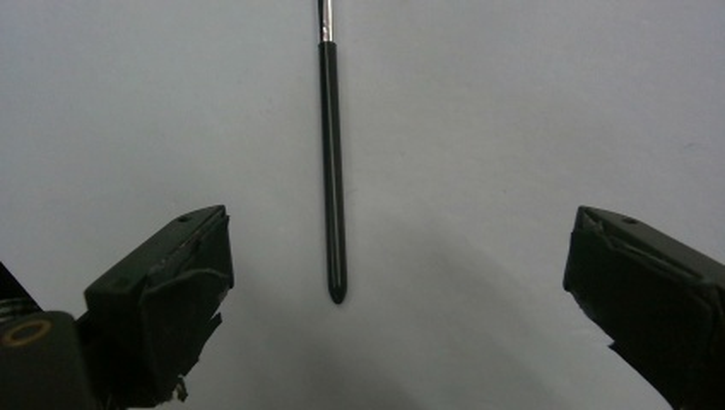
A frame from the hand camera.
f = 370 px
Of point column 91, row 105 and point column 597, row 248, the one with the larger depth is point column 91, row 105.
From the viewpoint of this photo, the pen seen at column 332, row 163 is 145mm away.
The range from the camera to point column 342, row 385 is 137mm.
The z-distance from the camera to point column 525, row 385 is 134mm.
